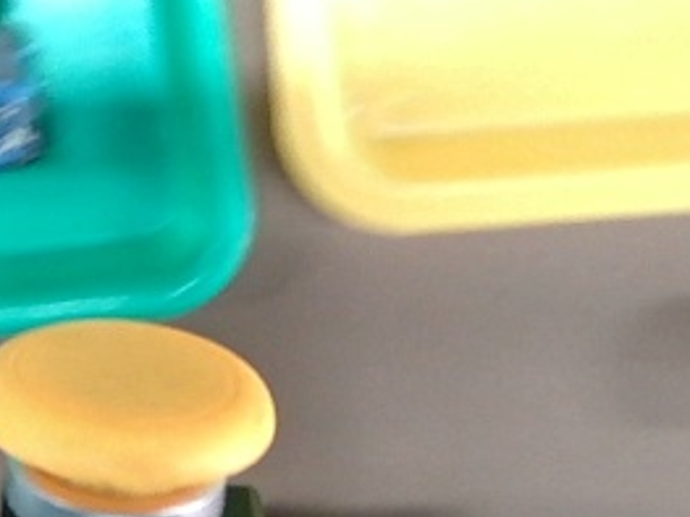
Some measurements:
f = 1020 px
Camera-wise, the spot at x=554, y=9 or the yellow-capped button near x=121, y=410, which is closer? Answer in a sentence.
Between the spot at x=554, y=9 and the yellow-capped button near x=121, y=410, the one closer to the camera is the yellow-capped button near x=121, y=410.
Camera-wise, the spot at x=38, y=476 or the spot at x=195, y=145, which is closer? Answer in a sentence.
Between the spot at x=38, y=476 and the spot at x=195, y=145, the one closer to the camera is the spot at x=38, y=476.
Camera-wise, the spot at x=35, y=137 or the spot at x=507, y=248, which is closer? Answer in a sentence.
Between the spot at x=35, y=137 and the spot at x=507, y=248, the one closer to the camera is the spot at x=35, y=137.
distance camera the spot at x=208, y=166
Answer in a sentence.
Seen from the camera, the spot at x=208, y=166 lies at a depth of 11.8in.
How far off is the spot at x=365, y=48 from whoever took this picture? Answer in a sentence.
In this image, the depth of the spot at x=365, y=48 is roughly 12.4in.
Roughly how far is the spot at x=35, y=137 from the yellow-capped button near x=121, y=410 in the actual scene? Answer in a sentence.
Measured in 3D, the distance from the spot at x=35, y=137 to the yellow-capped button near x=121, y=410 is 6.7in.
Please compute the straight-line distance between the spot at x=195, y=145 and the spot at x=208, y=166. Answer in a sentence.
The spot at x=195, y=145 and the spot at x=208, y=166 are 0.3in apart.
